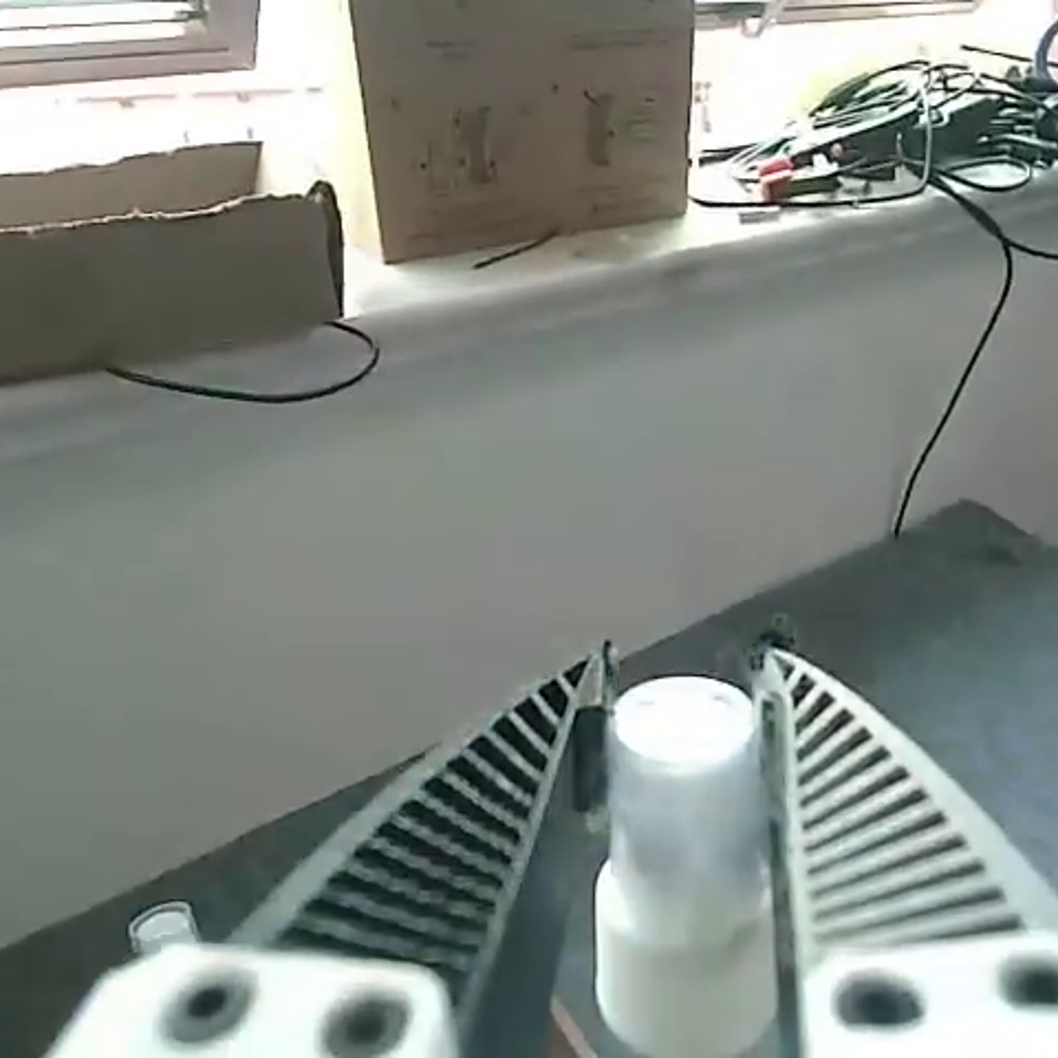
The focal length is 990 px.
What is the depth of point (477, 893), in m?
0.09
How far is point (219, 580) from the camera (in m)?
0.45
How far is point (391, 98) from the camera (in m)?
0.45
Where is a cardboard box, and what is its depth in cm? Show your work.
Position in the image: (501, 122)
Edges: (338, 131), (686, 131)
Size in pixels = 686 - 338 = 348 px
Real size: about 18.1 cm
Distance from the camera = focal length * real size / size in pixels = 990 * 18.1 / 348 = 51.5 cm
